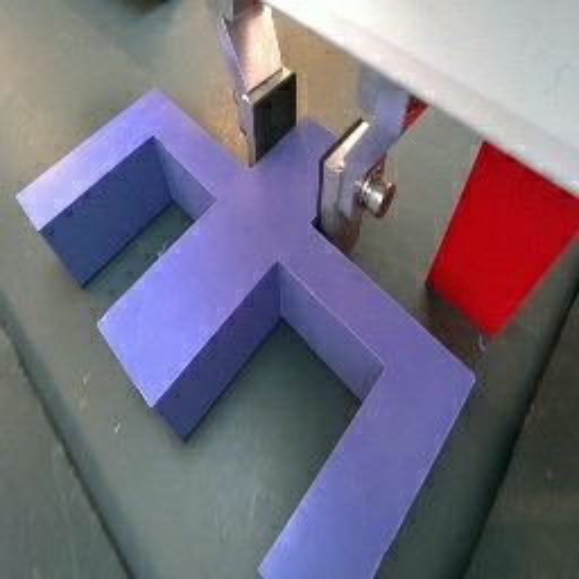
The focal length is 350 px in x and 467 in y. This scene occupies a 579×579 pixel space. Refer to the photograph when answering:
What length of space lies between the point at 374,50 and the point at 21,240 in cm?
17.3

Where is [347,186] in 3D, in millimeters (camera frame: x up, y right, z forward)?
(26, 21, 118)

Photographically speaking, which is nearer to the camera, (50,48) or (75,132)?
(75,132)

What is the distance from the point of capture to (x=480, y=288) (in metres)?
0.127

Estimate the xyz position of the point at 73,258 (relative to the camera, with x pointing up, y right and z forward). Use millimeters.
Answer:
(10, -91, 152)

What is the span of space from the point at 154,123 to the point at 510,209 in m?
0.142

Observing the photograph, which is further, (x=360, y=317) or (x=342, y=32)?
(x=360, y=317)

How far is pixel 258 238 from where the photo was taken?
0.129 meters

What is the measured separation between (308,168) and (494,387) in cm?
9.3

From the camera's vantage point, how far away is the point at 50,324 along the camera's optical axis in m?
0.147

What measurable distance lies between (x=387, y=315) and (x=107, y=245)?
122 millimetres

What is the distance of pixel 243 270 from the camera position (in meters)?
0.124

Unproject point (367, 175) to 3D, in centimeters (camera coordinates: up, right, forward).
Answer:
(2.8, 2.8, 11.5)

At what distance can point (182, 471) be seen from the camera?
12.1 centimetres

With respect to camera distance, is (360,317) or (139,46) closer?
(360,317)

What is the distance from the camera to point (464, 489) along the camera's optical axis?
11.5 cm

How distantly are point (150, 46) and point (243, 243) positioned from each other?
16.1 cm

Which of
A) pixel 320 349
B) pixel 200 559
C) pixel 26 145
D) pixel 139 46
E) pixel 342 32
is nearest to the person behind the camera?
pixel 342 32

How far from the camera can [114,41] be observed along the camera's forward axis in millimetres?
231

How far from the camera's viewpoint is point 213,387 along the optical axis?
4.95 inches

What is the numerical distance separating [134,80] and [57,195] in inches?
3.83

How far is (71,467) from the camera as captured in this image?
11.5cm

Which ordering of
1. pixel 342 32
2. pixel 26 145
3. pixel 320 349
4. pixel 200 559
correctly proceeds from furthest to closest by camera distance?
pixel 26 145 → pixel 320 349 → pixel 200 559 → pixel 342 32
